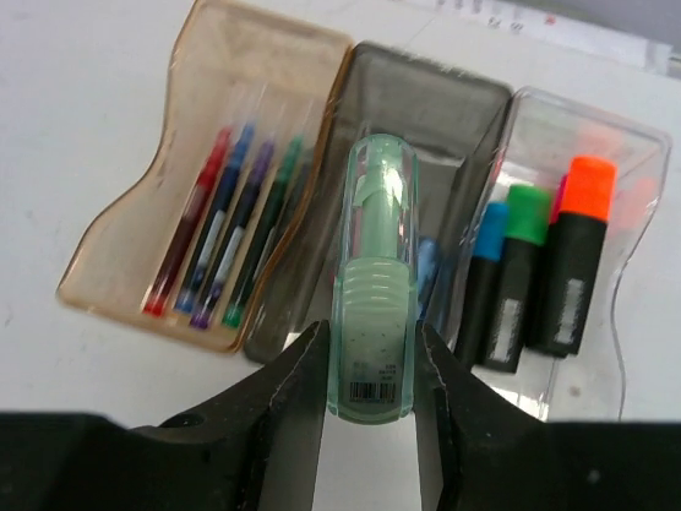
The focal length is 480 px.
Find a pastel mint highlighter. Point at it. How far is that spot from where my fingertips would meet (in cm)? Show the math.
Where the fingertips would meet: pixel (371, 335), depth ≈ 14.9 cm
Pastel mint highlighter: pixel (376, 287), depth ≈ 13.9 cm
Ahead = object depth - fingertip depth = 13.9 - 14.9 = -1.0 cm
Right of the fingertips ≈ 0.2 cm
Down from the fingertips ≈ -1.5 cm
Total distance = sqrt(ahead^2 + right^2 + down^2) = sqrt((-1.0)^2 + 0.2^2 + (-1.5)^2) = 1.8 cm
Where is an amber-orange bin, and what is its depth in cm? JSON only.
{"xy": [147, 213], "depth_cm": 23.7}
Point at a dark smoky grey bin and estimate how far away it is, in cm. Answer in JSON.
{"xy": [423, 115], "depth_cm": 27.0}
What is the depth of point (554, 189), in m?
0.287
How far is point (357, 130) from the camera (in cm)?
28.6
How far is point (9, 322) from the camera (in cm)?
25.3
